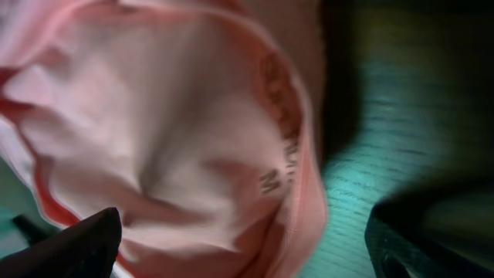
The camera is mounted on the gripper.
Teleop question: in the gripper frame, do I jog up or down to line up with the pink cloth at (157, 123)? up
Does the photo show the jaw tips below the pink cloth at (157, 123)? yes
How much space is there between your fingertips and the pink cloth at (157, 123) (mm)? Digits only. 51
